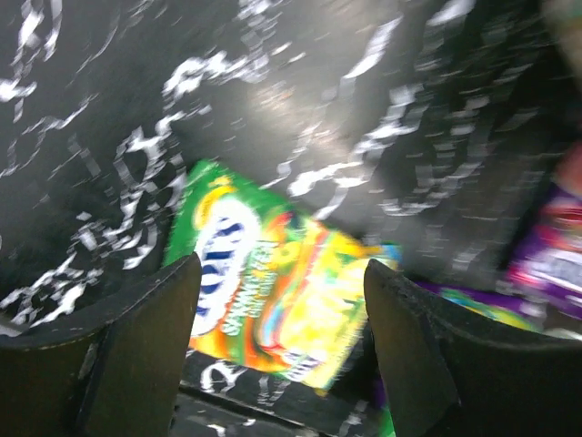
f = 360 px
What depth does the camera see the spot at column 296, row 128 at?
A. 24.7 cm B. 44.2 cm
A. 24.7 cm
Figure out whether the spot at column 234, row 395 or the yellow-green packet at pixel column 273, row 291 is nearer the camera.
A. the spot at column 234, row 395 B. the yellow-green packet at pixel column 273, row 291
B. the yellow-green packet at pixel column 273, row 291
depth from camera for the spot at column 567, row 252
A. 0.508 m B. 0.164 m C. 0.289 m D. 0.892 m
C. 0.289 m
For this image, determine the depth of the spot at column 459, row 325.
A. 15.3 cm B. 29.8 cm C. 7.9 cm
C. 7.9 cm
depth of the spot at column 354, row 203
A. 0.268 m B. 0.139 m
A. 0.268 m
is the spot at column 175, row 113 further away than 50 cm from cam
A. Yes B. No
B. No
